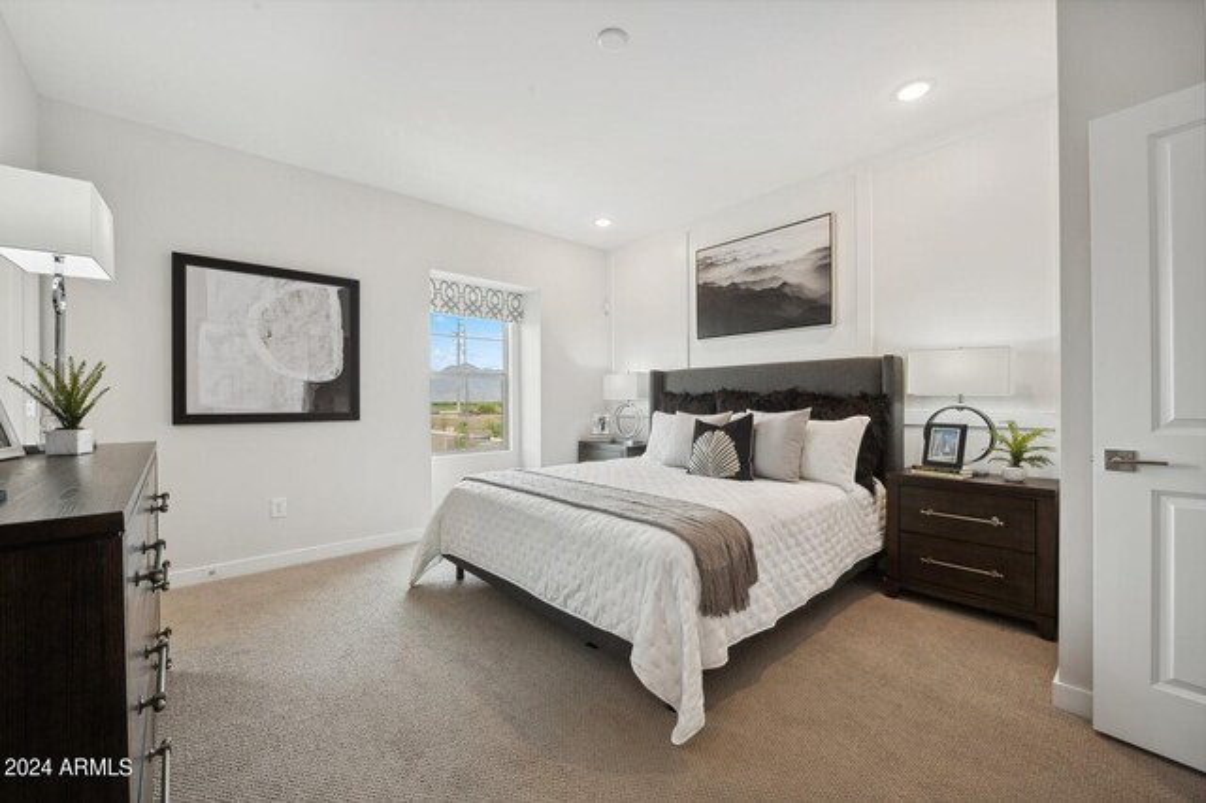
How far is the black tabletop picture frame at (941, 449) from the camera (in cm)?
293.0
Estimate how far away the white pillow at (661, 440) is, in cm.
385.2
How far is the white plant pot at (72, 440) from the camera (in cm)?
158.1
